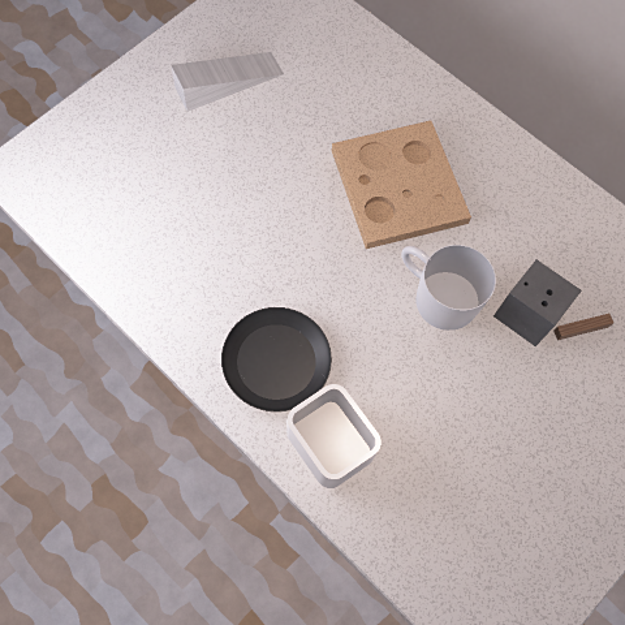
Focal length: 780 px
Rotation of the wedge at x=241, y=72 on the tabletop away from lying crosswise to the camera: 26 deg
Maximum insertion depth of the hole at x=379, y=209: 1.2 centimetres
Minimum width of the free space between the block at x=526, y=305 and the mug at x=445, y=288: 1.7 centimetres
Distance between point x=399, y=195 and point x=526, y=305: 22.8 centimetres
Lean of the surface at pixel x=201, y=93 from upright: 1 deg
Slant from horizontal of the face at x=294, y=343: 0 deg
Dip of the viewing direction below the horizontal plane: 68 deg
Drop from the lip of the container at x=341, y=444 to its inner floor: 5.6 centimetres
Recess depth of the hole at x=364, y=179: 0.8 centimetres
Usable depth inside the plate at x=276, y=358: 1.3 centimetres
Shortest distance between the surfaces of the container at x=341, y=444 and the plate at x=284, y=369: 0.5 centimetres
